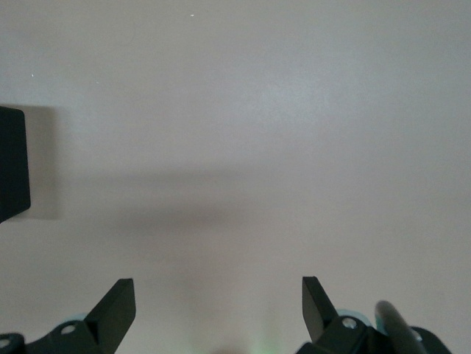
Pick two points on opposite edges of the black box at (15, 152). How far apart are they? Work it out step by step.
Physical size ≈ 21.8 cm
Opposite edges: (15, 109), (15, 214)
Apparent size = 214 − 109 = 105 px
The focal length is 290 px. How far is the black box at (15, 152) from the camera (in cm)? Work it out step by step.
Depth = focal length × physical size ÷ apparent size = 290 × 21.8 ÷ 105 = 60.2 cm
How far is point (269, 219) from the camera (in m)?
0.635
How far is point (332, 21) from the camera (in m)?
0.561
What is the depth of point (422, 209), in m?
0.619
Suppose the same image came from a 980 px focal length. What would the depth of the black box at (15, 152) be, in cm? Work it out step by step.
Depth = focal length × physical size ÷ apparent size = 980 × 21.8 ÷ 105 = 203.5 cm
